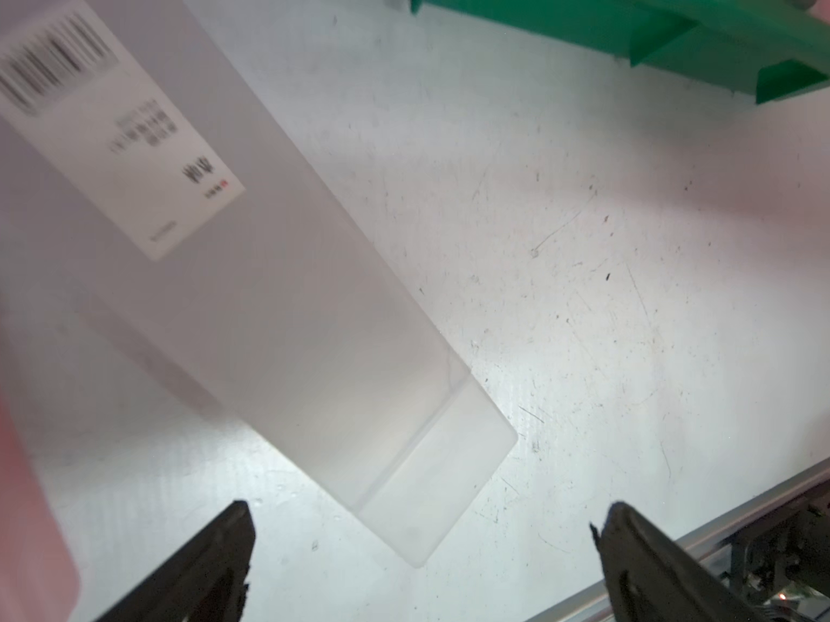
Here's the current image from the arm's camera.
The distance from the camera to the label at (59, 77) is 10.8 cm.
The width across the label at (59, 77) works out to 3.8 cm.
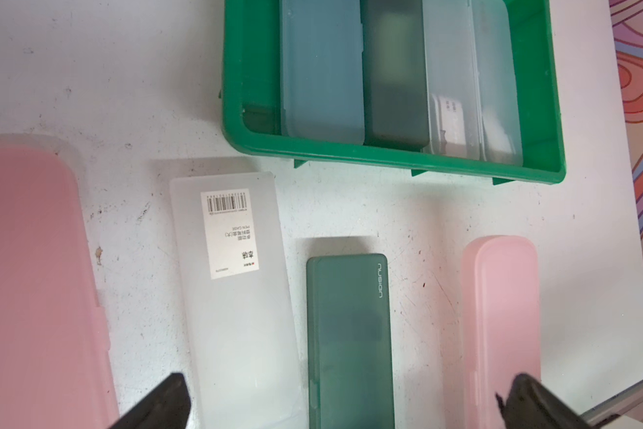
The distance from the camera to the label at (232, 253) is 22.6 cm.
